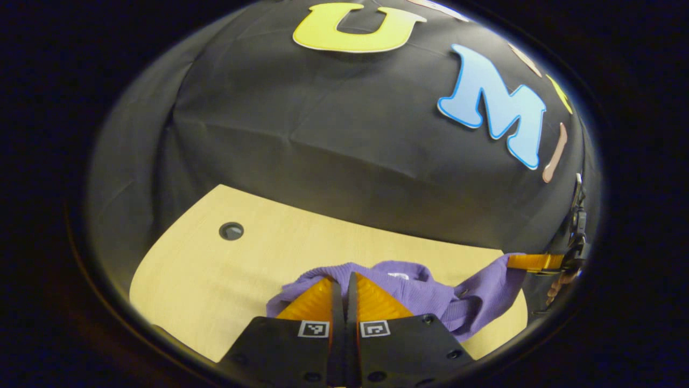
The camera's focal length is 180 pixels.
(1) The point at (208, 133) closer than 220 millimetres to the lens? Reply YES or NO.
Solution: NO
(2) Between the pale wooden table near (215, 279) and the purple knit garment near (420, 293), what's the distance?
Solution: About 332 millimetres
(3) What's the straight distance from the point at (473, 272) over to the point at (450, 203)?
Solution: About 283 millimetres
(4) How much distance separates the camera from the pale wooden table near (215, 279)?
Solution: About 218 millimetres
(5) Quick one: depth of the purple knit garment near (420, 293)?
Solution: About 132 millimetres
